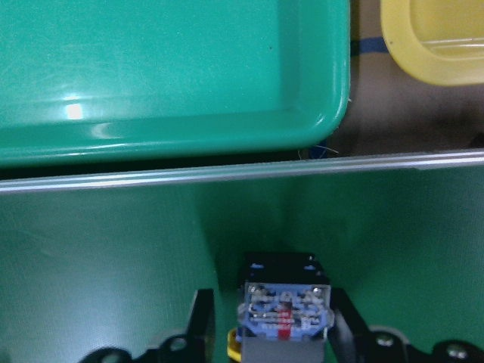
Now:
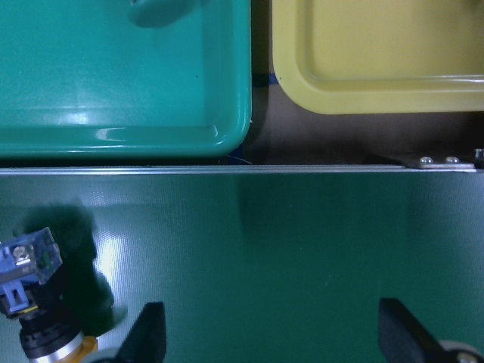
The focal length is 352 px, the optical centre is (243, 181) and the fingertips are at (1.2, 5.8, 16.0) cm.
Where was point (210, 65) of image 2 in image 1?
[288, 33]
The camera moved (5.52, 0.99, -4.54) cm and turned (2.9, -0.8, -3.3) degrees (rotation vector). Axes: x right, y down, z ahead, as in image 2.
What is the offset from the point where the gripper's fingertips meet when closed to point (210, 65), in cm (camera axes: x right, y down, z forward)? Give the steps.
In image 1: (288, 33)
Lens distortion: small
Corrected for the turn = (288, 33) rotated by (-2.9, 0.8, 3.3) degrees = (300, 56)
Disparity in x = 300 - 210 = 90 px
Pixels from centre = 300 - 243 = 57 px
Depth = (focal length * move right - pixels from centre * move ahead) / disparity = (352 * 5.52 - 57 * (-4.54)) / 90 = (1943.04 - (-258.78)) / 90 = 2201.82 / 90 = 24.5 cm
Right of the camera = (x - centre x) * depth / focal length = (210 - 243) * 24.5 / 352 = -2.3 cm
Down from the camera = (y - centre y) * depth / focal length = (65 - 181) * 24.5 / 352 = -8.1 cm
From the fingertips = (right, down, depth) - fingertips = (-2.3, -8.1, 24.5) - (1.2, 5.8, 16.0) = (-3.5, -13.9, 8.5) cm
Is that point where the fingertips would close? no
